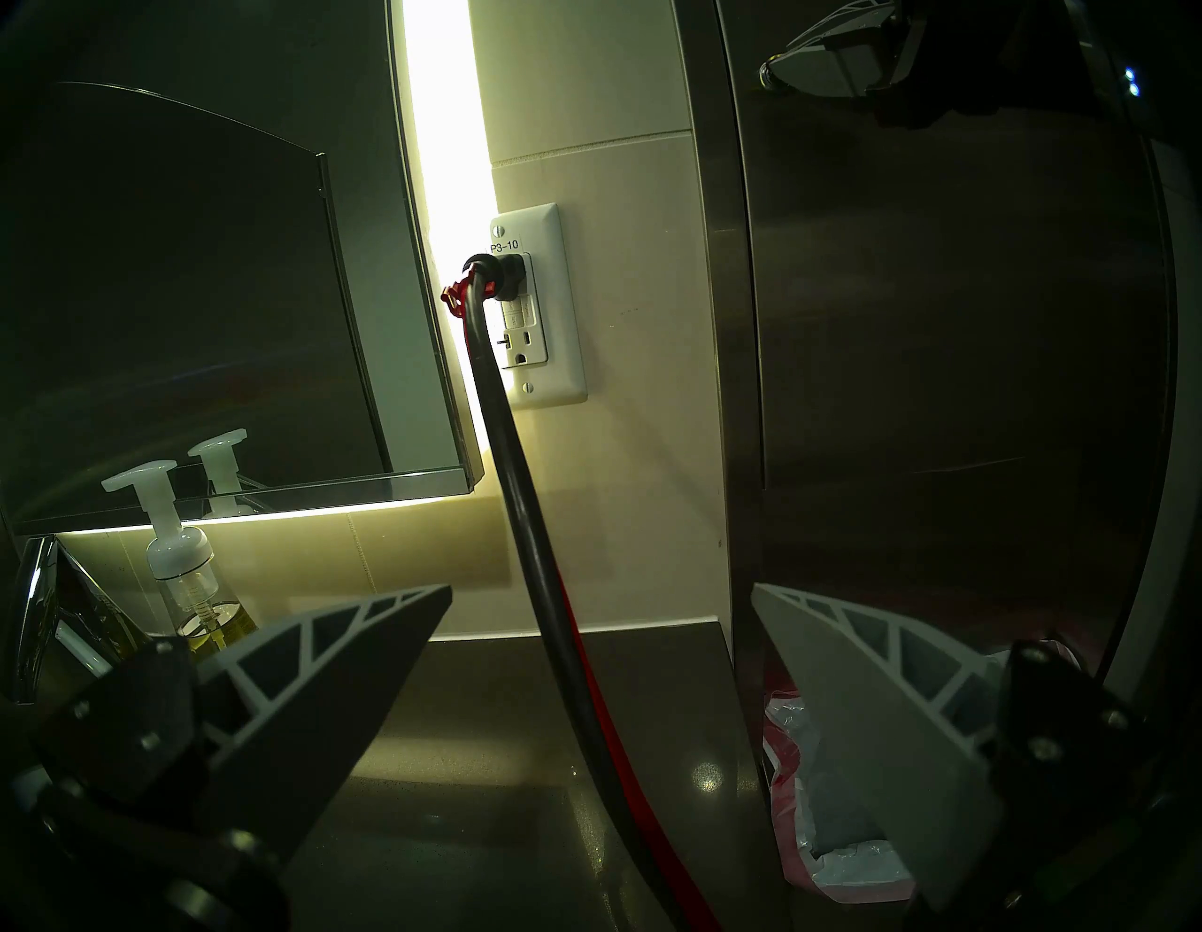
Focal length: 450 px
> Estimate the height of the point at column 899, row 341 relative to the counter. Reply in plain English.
Its height is 7.6 inches.
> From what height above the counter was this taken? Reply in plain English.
The camera is at 9.3 inches.
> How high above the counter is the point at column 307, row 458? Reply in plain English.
Its height is 7.1 inches.
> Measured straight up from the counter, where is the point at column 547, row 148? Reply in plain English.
It's 13.3 inches up.
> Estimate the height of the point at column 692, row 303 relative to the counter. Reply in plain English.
Its height is 9.1 inches.
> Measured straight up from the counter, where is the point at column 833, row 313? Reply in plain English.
It's 8.5 inches up.
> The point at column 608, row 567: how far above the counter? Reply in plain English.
Its height is 2.2 inches.
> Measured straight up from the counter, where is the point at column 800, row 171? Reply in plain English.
Its height is 11.9 inches.
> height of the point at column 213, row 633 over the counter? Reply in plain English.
It's 3.3 inches up.
